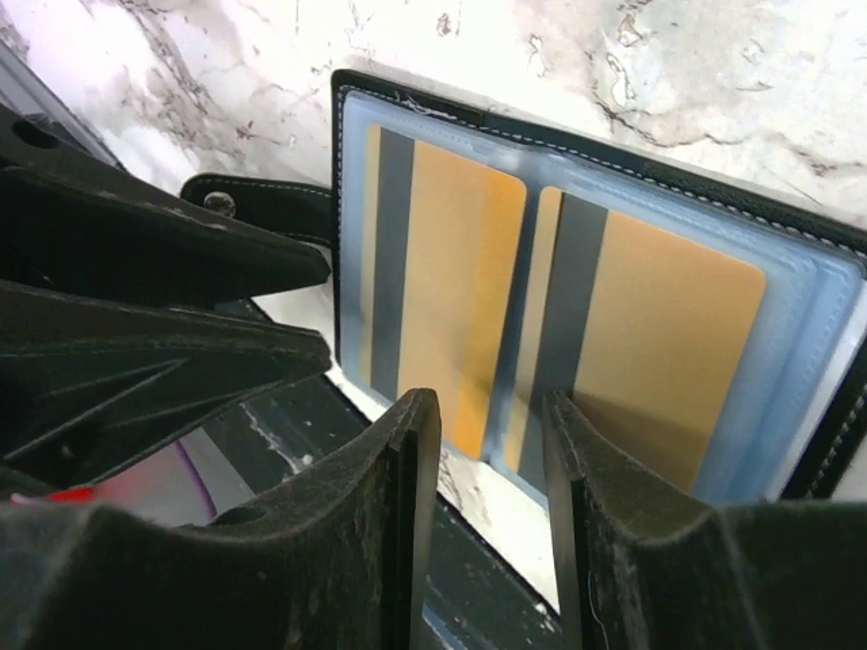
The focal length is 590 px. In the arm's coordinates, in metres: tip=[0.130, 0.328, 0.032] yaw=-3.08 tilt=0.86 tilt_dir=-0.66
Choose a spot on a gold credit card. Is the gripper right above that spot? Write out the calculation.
Gold credit card: pixel (640, 308)
Spot straight below the gripper: (516, 389)
Error right in the image ≈ 0.035 m
Error up in the image ≈ 0.030 m
Image right, in the arm's axes = (cos(yaw), sin(yaw)) = (cos(-3.08), sin(-3.08)) = (-0.998, -0.062)
Image up, in the arm's axes = (-sin(yaw), cos(yaw)) = (0.062, -0.998)
Move = error right × image right + error up × image up = 0.035 × (-0.998, -0.062) + 0.030 × (0.062, -0.998) = (-0.033, -0.032) m
Target = tip + move = (0.130, 0.328) + (-0.033, -0.032) = (0.097, 0.296) m
Length of the move = √((-0.033)² + (-0.032)²) = 0.046 m
Lined up (within 0.02 m)? 0.046 ≥ 0.02, so no
